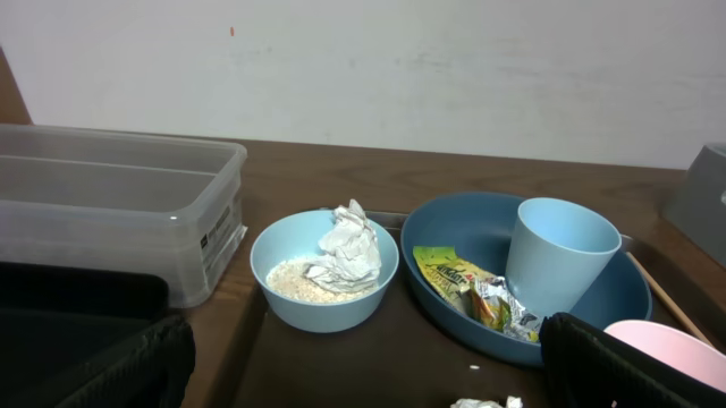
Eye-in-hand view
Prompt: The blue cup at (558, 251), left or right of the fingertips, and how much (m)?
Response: 0.134 m right

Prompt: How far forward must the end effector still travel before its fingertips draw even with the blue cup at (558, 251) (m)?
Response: About 0.144 m

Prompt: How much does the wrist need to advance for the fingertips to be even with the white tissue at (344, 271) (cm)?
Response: About 17.6 cm

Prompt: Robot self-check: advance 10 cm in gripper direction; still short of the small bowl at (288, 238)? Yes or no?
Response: Yes

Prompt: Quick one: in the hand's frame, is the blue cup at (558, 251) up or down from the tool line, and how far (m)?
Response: 0.069 m down

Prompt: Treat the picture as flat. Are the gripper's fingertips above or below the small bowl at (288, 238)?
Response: Below

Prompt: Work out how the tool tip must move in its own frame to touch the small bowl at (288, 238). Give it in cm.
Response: 7.0 cm left, then 10.5 cm down, then 22.0 cm forward

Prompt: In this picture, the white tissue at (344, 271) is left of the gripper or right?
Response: Left

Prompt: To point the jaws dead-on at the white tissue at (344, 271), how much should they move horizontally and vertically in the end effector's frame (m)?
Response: 0.017 m left, then 0.109 m down

